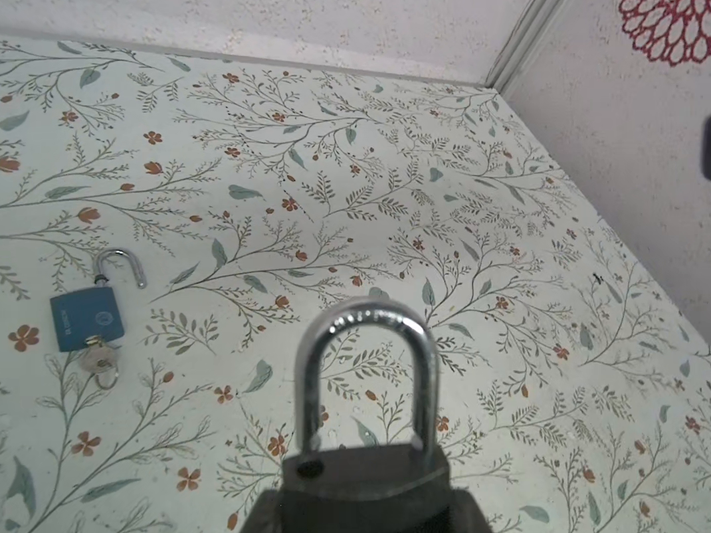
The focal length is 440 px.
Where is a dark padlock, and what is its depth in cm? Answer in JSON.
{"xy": [365, 500], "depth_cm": 8.0}
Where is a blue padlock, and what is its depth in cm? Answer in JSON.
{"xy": [86, 311], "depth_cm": 29.9}
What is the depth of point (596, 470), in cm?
39.5
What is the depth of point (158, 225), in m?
0.376
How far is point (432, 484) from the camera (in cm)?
8.5
